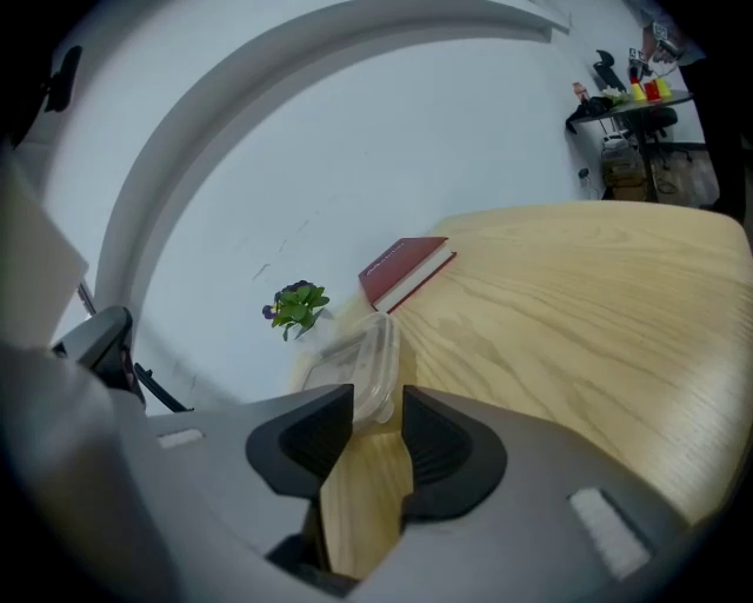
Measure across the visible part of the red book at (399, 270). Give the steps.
Real size ~ 17.4 cm
Opposite edges: (367, 298), (440, 236)
Size in the image = sqrt((440 - 367)**2 + (298 - 236)**2) = 96 px
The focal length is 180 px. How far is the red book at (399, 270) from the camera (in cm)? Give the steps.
Distance = focal length * real size / size in the image = 180 * 17.4 / 96 = 32.6 cm
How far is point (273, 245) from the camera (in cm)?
44.2
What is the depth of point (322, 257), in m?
0.48
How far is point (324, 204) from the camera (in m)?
0.44
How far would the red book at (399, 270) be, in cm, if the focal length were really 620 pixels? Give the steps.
Distance = focal length * real size / size in the image = 620 * 17.4 / 96 = 112.4 cm
